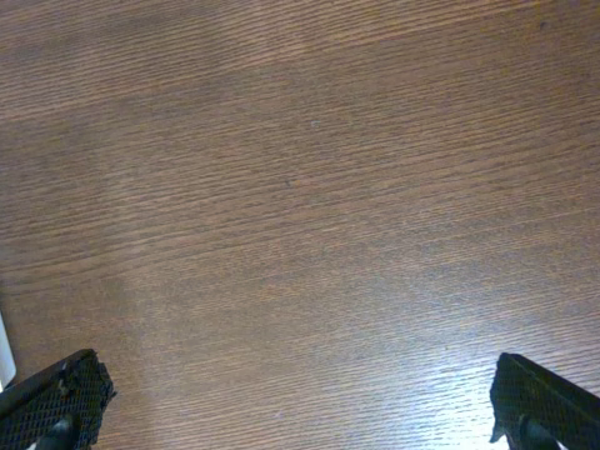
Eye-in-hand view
For this image, is pixel (120,263) less than 10 cm away from the camera? Yes or no?
Answer: no
Does the gap between the lens and pixel (19,249) exceed 11 cm? Yes or no?
Answer: yes
how far is it pixel (120,263) to pixel (175,286)
In centimetres, please.
Answer: 3.8 cm
Does pixel (175,286) sit beyond the 10 cm mark from the camera? Yes or no?
Answer: yes
